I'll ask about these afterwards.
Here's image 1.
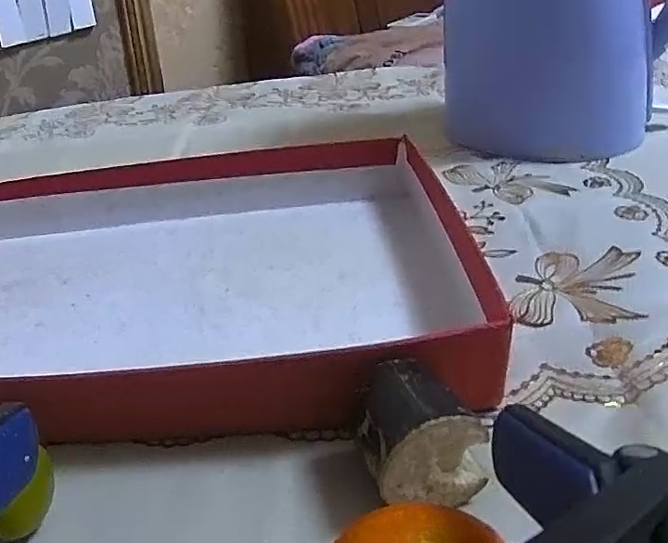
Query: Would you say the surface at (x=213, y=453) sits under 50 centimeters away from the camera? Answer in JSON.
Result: {"result": true}
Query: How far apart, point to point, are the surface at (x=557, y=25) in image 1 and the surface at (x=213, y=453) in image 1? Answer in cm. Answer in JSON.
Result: {"result_cm": 33.7}
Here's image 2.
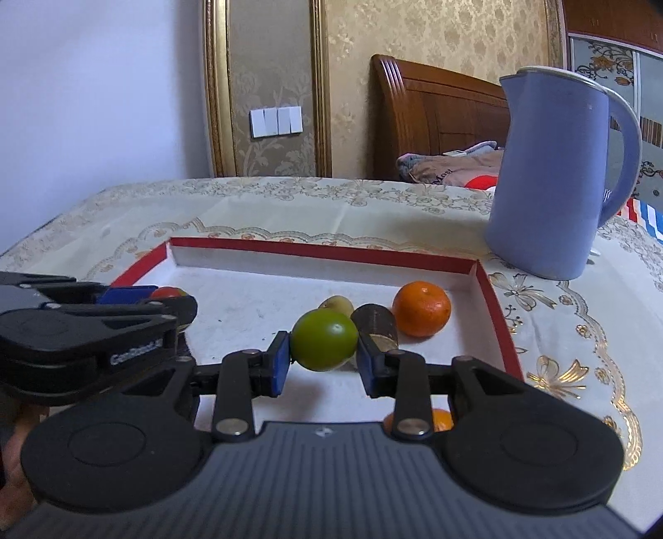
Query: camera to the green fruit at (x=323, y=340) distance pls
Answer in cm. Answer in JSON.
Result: {"result_cm": 13.1}
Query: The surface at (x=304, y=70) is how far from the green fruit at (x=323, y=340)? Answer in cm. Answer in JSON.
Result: {"result_cm": 101.9}
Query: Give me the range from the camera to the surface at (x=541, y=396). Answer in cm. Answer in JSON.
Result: {"result_cm": 5.6}
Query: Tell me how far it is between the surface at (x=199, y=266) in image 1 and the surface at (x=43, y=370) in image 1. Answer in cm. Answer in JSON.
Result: {"result_cm": 9.8}
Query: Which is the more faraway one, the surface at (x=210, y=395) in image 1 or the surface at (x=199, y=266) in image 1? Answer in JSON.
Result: {"result": "surface at (x=199, y=266) in image 1"}
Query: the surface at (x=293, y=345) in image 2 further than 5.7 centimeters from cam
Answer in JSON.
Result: {"result": true}
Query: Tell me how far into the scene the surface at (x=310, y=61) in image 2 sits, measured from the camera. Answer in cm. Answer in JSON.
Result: {"result_cm": 88.4}
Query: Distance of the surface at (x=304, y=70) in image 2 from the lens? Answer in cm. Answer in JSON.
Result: {"result_cm": 89.2}
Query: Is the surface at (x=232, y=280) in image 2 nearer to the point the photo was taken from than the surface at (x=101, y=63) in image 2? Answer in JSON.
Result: {"result": true}
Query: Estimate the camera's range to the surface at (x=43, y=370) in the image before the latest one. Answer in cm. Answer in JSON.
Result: {"result_cm": 26.4}
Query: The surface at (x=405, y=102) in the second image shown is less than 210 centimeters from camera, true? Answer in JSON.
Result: {"result": true}
